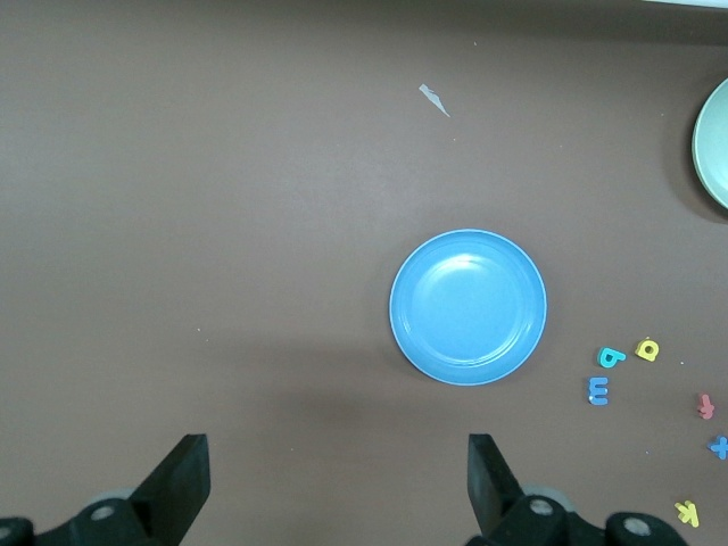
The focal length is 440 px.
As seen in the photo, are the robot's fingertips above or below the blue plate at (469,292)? Below
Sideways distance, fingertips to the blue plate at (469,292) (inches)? Right: 5.5 in
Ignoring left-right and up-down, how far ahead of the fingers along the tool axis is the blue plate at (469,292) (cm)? 40.2 cm
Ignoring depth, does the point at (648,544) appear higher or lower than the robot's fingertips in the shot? Lower
